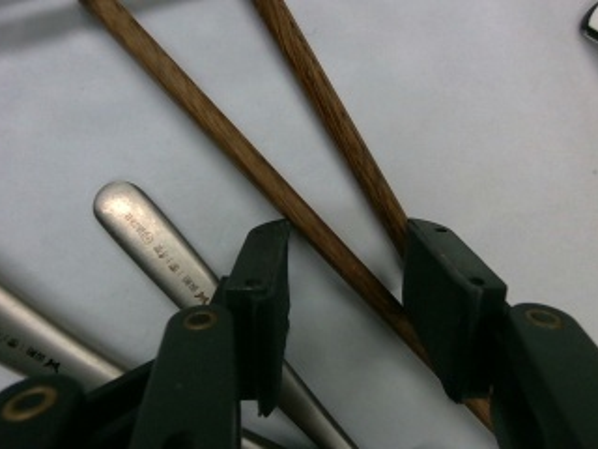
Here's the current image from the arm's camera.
[INFO] farther from camera (the surface at 271,290 vs the surface at 42,255): the surface at 42,255
[INFO] depth of the surface at 419,348: 0.11 m
[INFO] the surface at 512,279 depth value: 0.12 m
[INFO] nearer item, the surface at 505,289 vs the surface at 389,214: the surface at 505,289
[INFO] the surface at 159,169 distance from lens: 0.11 m
